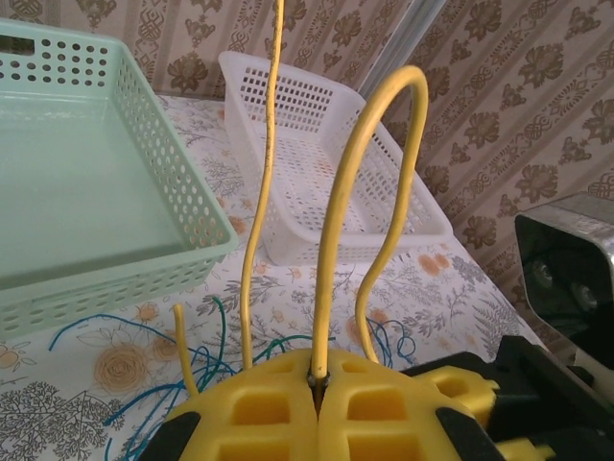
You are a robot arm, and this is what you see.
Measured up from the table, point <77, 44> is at 2.8 inches.
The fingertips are 10.1 inches off the table.
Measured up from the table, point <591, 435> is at 10.5 inches.
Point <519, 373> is 9.8 inches above the table.
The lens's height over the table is 13.2 inches.
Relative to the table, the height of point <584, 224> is 12.0 inches.
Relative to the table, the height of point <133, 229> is 0.0 inches.
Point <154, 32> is 3.0 inches above the table.
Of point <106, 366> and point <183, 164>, point <106, 366> is lower.
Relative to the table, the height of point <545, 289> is 10.9 inches.
